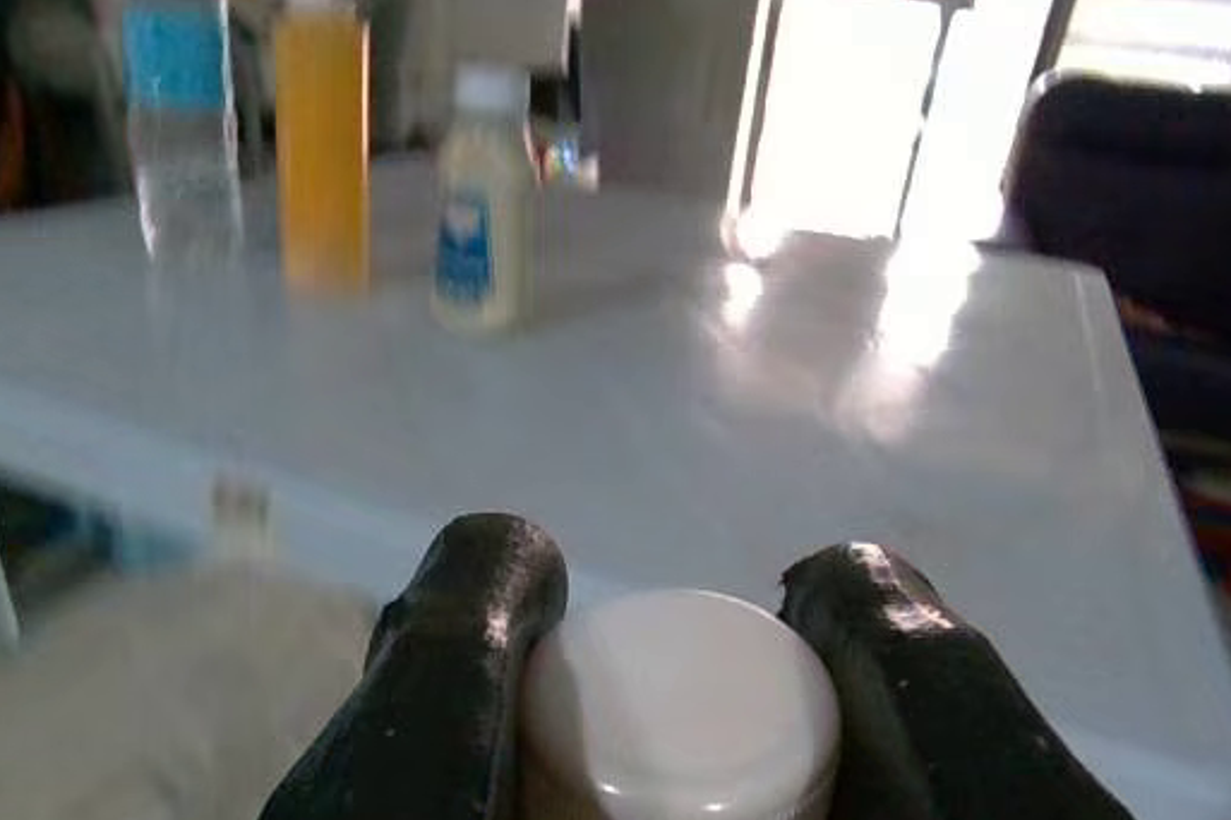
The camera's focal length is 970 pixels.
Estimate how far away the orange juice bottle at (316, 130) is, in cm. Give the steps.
True size ≈ 5.0 cm
Edges: (276, 131), (365, 130)
Size in pixels = √((365 - 276)² + (131 - 130)²) = 89 px
Depth = focal length · true size / size in pixels = 970 · 5.0 / 89 = 54.5 cm
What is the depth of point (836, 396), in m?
0.561
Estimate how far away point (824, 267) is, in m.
0.844
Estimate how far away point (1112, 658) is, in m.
0.343
